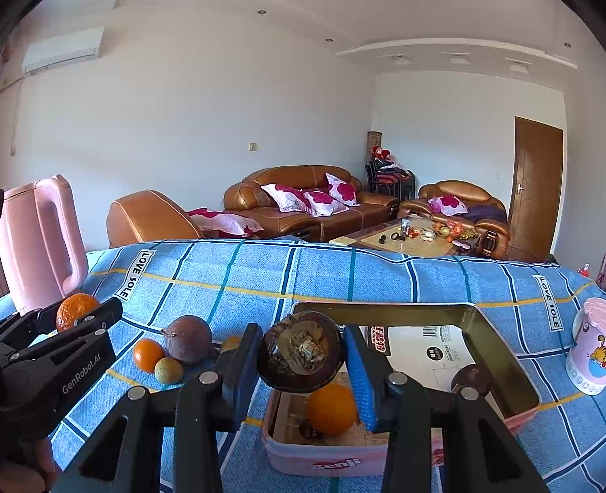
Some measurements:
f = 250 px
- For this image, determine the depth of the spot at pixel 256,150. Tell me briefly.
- Its depth is about 2.61 meters.
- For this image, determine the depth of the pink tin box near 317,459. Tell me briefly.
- Its depth is about 0.10 meters.
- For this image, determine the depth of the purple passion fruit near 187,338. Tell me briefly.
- Its depth is about 0.19 meters.
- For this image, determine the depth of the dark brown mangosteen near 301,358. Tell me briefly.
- Its depth is about 0.10 meters.
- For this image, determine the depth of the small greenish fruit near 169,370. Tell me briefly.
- Its depth is about 0.17 meters.
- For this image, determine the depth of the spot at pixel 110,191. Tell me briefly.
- Its depth is about 1.61 meters.
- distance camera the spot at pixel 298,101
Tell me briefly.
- Depth: 2.85 meters.
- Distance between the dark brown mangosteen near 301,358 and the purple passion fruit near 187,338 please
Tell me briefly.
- Somewhere around 0.14 meters.
